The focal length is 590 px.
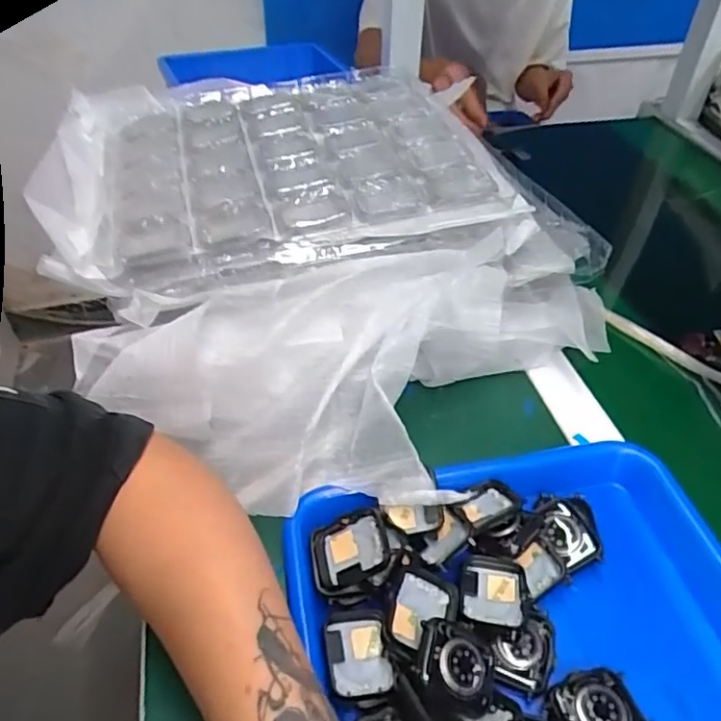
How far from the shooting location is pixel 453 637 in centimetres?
30.1

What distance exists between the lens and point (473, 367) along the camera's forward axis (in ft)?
1.52

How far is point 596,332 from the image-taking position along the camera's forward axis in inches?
20.22

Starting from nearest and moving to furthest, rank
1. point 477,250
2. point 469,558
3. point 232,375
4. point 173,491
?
1. point 173,491
2. point 469,558
3. point 232,375
4. point 477,250

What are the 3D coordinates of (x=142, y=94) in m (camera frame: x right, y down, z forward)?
(-0.210, -0.256, 0.568)

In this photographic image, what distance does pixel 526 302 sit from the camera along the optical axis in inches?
17.75

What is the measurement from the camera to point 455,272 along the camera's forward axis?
41.7 cm

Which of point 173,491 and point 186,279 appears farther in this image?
point 186,279

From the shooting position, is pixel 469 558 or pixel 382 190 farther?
pixel 382 190

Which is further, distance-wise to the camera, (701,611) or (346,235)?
(346,235)

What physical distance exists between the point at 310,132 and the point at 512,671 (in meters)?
0.43

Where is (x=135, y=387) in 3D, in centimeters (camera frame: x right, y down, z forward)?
(-14.4, 1.7, 37.6)

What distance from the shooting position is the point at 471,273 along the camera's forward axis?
422 mm

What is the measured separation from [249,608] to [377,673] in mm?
101

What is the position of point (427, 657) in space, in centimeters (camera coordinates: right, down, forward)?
(3.3, 14.8, 29.3)

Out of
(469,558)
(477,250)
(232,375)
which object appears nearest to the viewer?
(469,558)

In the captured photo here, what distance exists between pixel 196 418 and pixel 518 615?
0.23m

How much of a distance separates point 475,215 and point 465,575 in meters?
0.24

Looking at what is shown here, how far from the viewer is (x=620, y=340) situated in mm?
532

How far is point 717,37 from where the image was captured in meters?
0.78

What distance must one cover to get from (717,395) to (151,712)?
459mm

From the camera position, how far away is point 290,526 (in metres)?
0.35

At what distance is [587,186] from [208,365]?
32.68 inches
